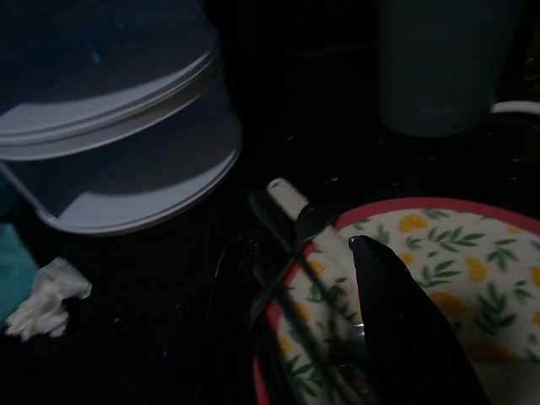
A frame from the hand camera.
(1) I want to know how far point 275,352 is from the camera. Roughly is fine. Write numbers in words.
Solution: Two hundred eight millimetres
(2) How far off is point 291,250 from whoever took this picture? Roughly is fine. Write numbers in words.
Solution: Two hundred fifty-eight millimetres
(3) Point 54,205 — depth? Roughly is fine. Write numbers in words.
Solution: Three hundred twenty-five millimetres
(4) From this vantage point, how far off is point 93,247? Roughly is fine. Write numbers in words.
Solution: Three hundred fourteen millimetres
